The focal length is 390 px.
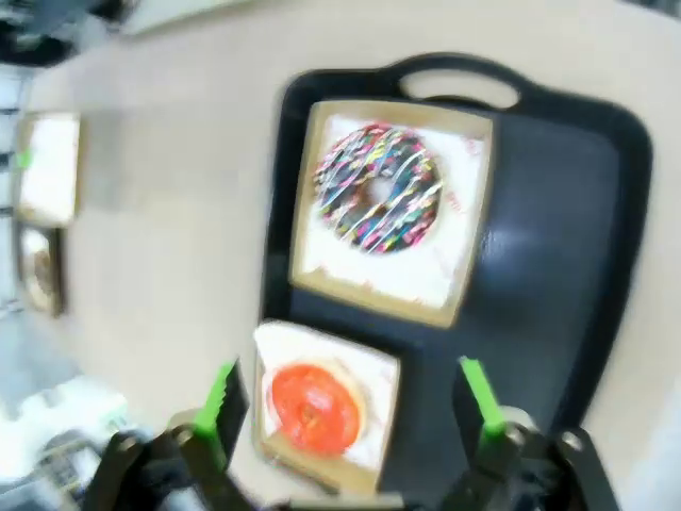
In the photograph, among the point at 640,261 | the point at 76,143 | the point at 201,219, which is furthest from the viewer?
the point at 76,143

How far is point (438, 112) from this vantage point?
0.242 m

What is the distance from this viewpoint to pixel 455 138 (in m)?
0.242

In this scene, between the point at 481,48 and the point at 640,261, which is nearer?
the point at 640,261

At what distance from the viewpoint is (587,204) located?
0.233 m

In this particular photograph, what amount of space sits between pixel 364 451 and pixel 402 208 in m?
0.211

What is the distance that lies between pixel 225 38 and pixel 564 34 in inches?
12.73

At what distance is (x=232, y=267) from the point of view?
0.386 m

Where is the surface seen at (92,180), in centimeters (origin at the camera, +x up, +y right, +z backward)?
(12.7, -37.8, -49.1)

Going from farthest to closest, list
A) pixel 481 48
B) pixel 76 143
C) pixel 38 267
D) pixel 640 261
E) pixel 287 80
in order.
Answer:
1. pixel 38 267
2. pixel 76 143
3. pixel 287 80
4. pixel 481 48
5. pixel 640 261

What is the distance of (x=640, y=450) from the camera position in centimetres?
23.0

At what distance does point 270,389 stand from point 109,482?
0.271 m

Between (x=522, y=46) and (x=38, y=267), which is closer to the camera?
(x=522, y=46)

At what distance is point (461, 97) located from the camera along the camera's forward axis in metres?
0.257

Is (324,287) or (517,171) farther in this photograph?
(324,287)

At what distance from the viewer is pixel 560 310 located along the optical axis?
0.252 metres

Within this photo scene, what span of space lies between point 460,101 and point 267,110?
0.176 meters

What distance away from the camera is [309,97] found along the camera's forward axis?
30.0 centimetres

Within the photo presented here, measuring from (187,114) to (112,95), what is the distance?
184 mm

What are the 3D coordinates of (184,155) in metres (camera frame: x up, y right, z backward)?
(0.120, -0.173, -0.393)

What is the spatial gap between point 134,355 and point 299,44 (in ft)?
1.545

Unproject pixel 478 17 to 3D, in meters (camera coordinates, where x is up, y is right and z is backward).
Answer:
(0.192, 0.106, -0.244)

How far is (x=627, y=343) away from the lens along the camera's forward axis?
0.233 metres
